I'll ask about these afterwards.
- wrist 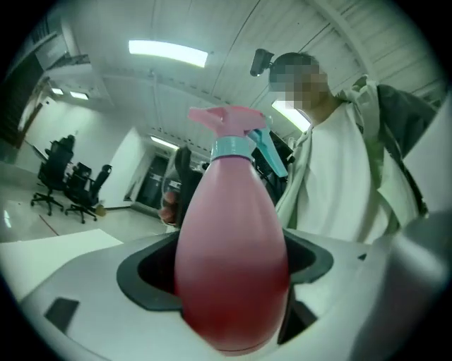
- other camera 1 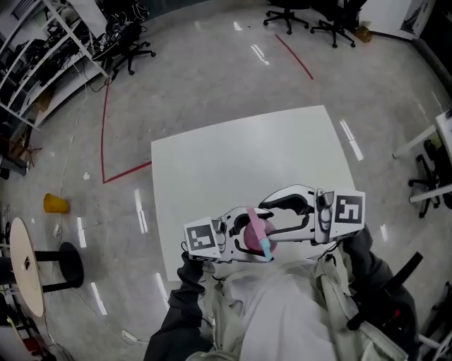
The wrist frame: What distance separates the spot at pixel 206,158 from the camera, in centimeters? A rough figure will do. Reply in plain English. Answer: 273 cm, roughly.
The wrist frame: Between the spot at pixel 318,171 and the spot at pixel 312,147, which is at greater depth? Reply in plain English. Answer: I'd go with the spot at pixel 312,147.
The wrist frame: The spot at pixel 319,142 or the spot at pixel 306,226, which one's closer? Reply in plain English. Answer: The spot at pixel 306,226 is closer to the camera.
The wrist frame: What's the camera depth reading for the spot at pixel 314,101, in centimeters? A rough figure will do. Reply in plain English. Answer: 21 cm or so.
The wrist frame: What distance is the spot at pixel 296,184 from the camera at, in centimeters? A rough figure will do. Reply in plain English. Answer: Roughly 24 cm.
